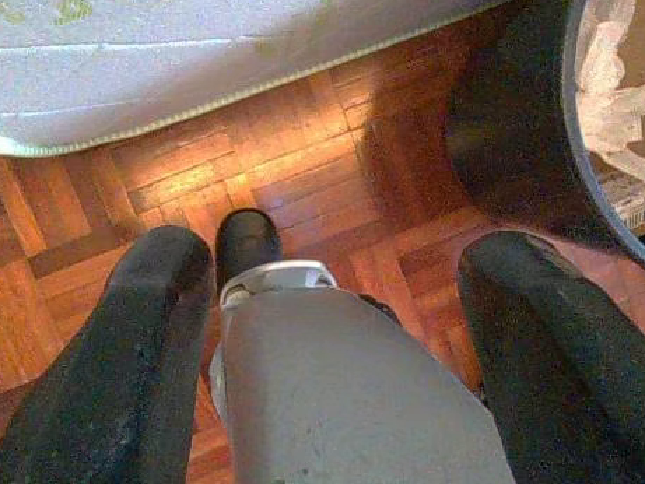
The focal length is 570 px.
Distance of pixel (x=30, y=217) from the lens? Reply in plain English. Pixel (x=30, y=217) lies at roughly 56.5 cm from the camera.
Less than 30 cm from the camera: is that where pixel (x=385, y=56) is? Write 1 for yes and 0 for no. 0
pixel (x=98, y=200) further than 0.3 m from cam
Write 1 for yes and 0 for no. 1
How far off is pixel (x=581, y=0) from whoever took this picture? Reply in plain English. The distance from the camera to pixel (x=581, y=0) is 33.6 cm.
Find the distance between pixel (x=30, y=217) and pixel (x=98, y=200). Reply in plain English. distance from pixel (x=30, y=217) to pixel (x=98, y=200) is roughly 7.0 cm
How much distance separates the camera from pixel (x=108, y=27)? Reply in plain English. From the viewpoint of this photo, pixel (x=108, y=27) is 25.7 cm away.
